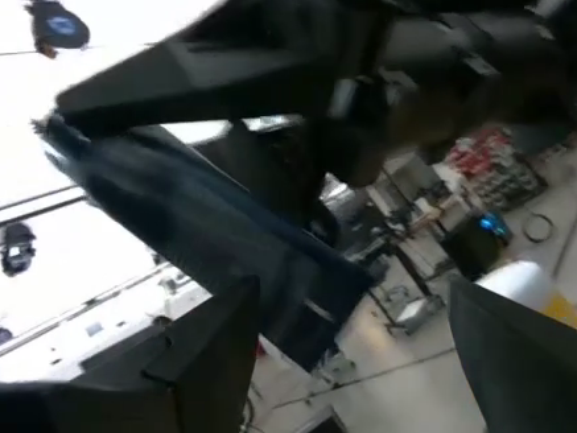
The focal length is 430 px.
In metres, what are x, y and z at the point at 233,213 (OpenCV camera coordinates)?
(-0.015, -0.001, 0.117)

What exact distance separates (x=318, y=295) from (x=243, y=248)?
0.078ft

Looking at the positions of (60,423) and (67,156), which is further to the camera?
(67,156)

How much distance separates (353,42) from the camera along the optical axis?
13.5 centimetres

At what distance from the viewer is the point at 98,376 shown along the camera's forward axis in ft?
0.202

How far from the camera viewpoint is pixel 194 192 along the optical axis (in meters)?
0.119

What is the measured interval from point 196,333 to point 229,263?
44 millimetres

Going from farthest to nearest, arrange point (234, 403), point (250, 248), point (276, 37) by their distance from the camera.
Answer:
point (276, 37), point (250, 248), point (234, 403)

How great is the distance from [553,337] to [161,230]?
0.097m

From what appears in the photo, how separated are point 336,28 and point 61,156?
0.089 m

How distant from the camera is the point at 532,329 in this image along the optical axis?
72 millimetres

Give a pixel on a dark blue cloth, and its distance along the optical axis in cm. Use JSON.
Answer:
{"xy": [206, 231], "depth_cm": 11.9}

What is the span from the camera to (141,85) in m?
0.122

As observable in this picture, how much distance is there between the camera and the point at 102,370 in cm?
6.3

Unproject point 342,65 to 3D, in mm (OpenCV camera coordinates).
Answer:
(18, -49, 139)

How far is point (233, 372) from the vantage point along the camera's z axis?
0.084 metres

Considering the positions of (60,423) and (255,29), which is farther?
(255,29)

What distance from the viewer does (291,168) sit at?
0.493 ft
